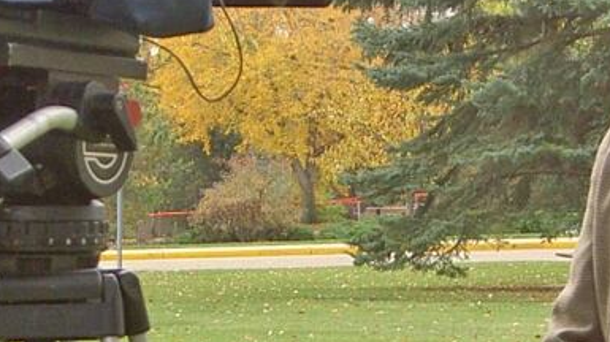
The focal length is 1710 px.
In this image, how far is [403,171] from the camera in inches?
928

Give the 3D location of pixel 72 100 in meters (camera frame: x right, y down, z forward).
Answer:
(-0.35, -0.11, 2.58)

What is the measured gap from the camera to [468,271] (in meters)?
26.0

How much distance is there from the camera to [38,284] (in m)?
2.61

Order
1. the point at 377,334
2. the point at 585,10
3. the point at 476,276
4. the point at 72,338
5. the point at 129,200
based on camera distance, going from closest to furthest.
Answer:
the point at 72,338 < the point at 377,334 < the point at 585,10 < the point at 476,276 < the point at 129,200

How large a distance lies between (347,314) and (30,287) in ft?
52.6

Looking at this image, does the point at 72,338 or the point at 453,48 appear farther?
the point at 453,48

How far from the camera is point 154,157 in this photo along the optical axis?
4244 centimetres

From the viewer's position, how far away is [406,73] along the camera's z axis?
23.2m

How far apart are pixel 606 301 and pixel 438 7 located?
2072 centimetres

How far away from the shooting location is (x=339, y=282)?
81.3 feet

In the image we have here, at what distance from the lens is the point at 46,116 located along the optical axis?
2.47 meters

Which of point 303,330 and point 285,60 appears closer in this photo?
point 303,330

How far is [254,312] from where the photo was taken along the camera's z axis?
62.4 ft

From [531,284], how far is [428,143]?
8.04 ft

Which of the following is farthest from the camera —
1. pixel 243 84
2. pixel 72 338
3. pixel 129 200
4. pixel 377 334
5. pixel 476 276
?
pixel 129 200

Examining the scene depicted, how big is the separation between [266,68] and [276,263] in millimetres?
5986

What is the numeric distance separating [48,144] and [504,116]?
20767mm

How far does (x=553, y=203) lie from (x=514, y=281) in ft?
6.72

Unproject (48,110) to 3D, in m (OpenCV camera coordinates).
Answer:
(-0.37, -0.09, 2.50)

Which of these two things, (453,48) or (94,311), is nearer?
(94,311)

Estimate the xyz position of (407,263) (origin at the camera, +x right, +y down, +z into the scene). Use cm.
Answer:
(140, 126, 2338)

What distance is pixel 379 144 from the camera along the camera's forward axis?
1493 inches
